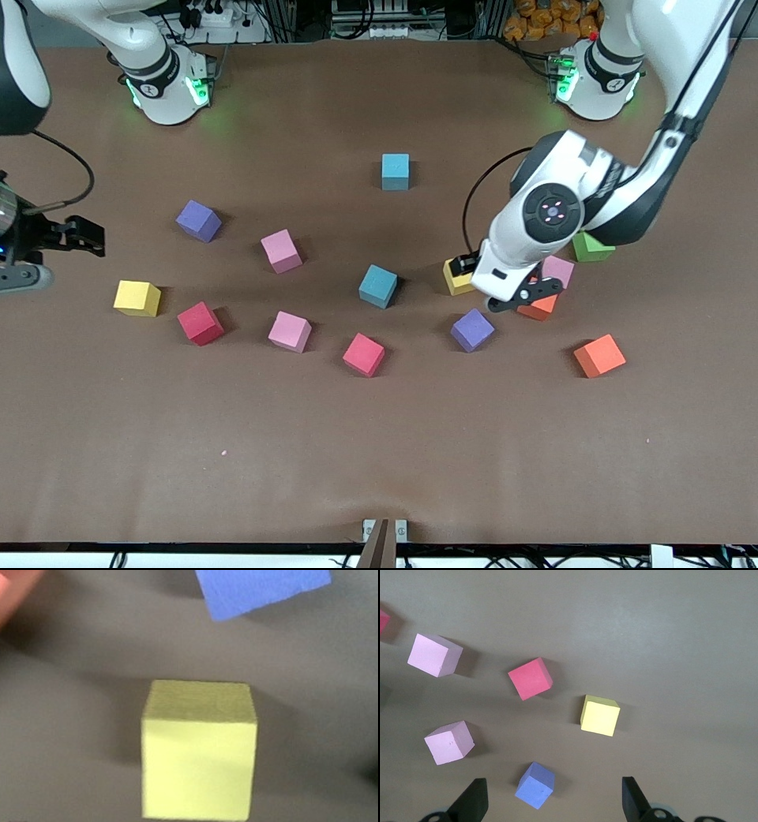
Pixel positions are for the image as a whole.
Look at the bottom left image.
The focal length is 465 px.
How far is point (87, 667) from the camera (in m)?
0.295
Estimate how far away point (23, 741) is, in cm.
31.4
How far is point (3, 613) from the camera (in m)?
0.260
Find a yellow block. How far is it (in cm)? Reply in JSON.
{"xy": [198, 749], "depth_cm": 24.2}
